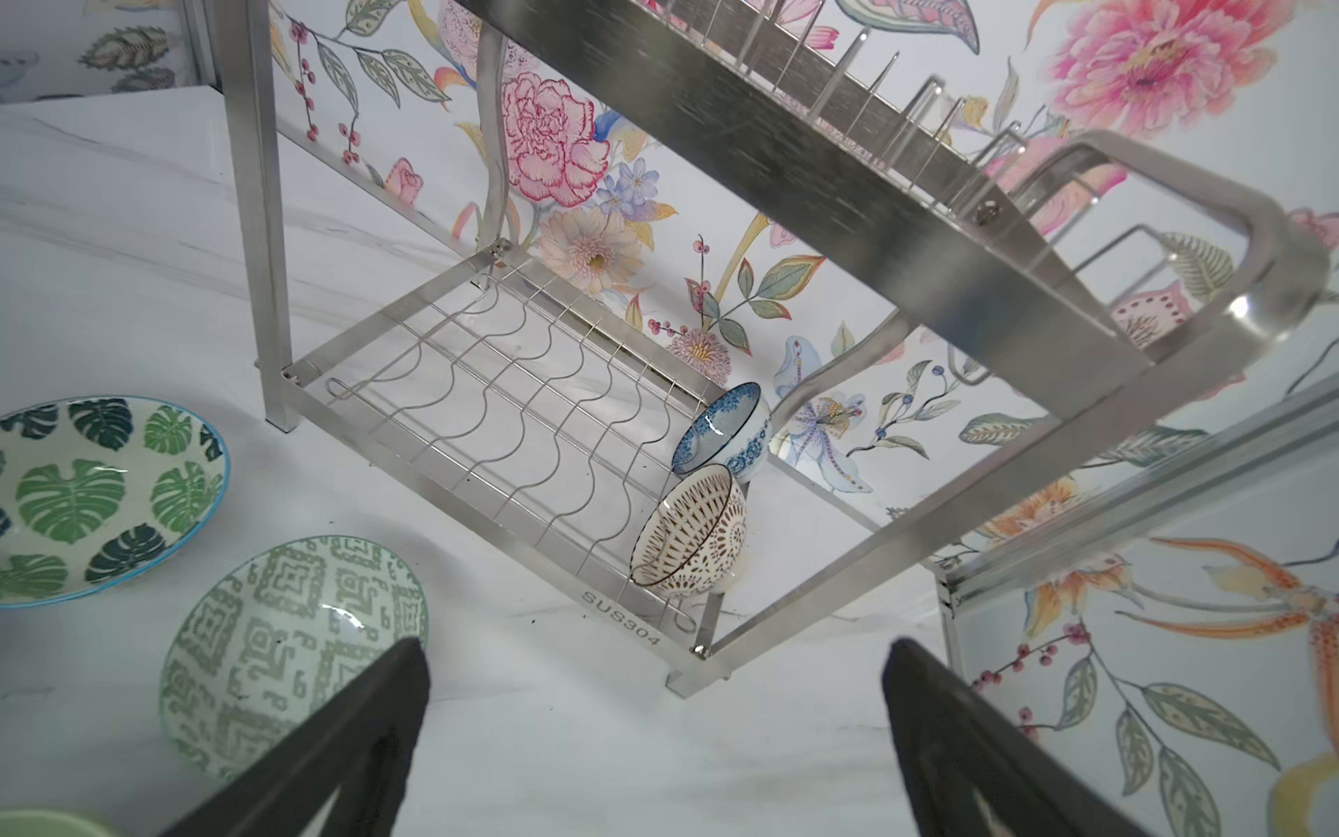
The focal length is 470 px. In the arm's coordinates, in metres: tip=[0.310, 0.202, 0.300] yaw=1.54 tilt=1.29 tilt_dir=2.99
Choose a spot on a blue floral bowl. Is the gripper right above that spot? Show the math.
Blue floral bowl: at (746, 428)
Going straight down, the gripper lands at: (457, 824)
Gap right in the image ≈ 0.164 m
Gap up in the image ≈ 0.248 m
Image right, in the arm's axes = (cos(yaw), sin(yaw)) = (cos(1.54), sin(1.54)) = (0.031, 1.000)
Image up, in the arm's axes = (-sin(yaw), cos(yaw)) = (-1.000, 0.031)
Move = gap right × image right + gap up × image up = 0.164 × (0.031, 1.000) + 0.248 × (-1.000, 0.031) = (-0.243, 0.172) m
New position = tip + move = (0.310, 0.202) + (-0.243, 0.172) = (0.067, 0.374) m
Length of the move = √((-0.243)² + 0.172²) = 0.298 m
Lined up (within 0.02 m)? 0.298 ≥ 0.02, so no
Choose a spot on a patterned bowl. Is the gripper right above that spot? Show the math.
Patterned bowl: at (114, 469)
Going straight down, the gripper lands at: (457, 824)
Gap right in the image ≈ -0.261 m
Gap up in the image ≈ 0.155 m
Image right, in the arm's axes = (cos(yaw), sin(yaw)) = (cos(1.54), sin(1.54)) = (0.031, 1.000)
Image up, in the arm's axes = (-sin(yaw), cos(yaw)) = (-1.000, 0.031)
Move = gap right × image right + gap up × image up = -0.261 × (0.031, 1.000) + 0.155 × (-1.000, 0.031) = (-0.163, -0.256) m
New position = tip + move = (0.310, 0.202) + (-0.163, -0.256) = (0.147, -0.054) m
Length of the move = √((-0.163)² + (-0.256)²) = 0.303 m
Lined up (within 0.02 m)? 0.303 ≥ 0.02, so no
